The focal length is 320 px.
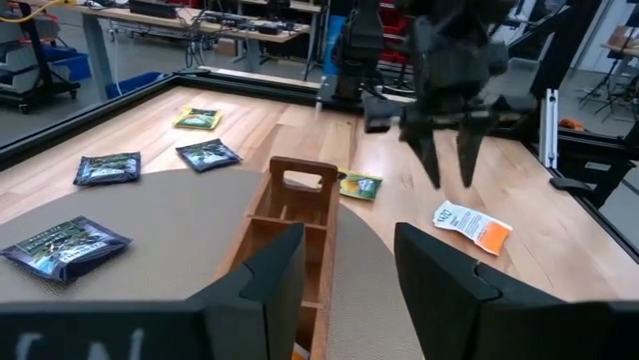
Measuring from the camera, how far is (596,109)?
370.3cm

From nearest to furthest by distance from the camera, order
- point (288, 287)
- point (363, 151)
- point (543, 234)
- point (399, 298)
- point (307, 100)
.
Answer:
point (288, 287) < point (399, 298) < point (543, 234) < point (363, 151) < point (307, 100)

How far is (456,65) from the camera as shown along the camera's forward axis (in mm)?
307

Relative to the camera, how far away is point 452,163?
0.519 m

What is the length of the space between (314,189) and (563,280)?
268 millimetres

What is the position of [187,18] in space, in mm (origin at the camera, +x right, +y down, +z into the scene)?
(-786, -957, 1868)

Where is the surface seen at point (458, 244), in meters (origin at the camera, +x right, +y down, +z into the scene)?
(0.148, 0.067, 0.349)

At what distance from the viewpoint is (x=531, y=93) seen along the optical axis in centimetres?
60.5

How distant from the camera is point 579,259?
0.351 m

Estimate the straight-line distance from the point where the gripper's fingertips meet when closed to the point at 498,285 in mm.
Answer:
52

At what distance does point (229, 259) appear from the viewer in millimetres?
225

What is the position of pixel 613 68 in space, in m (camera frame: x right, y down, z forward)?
(3.775, -1.480, 4.149)

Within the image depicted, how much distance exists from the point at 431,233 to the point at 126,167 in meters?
0.370

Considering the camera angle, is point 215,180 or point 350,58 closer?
point 215,180

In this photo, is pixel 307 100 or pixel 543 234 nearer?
pixel 543 234

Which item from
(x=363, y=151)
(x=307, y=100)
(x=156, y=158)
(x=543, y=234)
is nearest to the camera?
(x=543, y=234)

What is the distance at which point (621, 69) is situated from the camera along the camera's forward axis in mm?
4088

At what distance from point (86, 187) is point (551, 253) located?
20.43 inches

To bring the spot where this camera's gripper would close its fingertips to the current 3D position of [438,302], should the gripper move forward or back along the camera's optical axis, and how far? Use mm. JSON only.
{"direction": "back", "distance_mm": 36}

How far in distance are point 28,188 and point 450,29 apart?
0.473 m

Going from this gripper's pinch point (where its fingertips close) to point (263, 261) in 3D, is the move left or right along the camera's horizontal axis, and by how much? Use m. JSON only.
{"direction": "left", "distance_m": 0.024}

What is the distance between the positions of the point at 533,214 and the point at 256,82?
0.583 m

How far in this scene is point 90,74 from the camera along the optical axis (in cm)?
297.2

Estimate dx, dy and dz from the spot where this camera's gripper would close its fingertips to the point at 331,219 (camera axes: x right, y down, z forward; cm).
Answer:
(-0.2, 1.2, 16.9)

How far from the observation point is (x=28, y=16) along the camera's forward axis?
2066mm

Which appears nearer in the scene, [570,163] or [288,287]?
[288,287]

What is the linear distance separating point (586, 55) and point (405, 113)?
549.5 cm
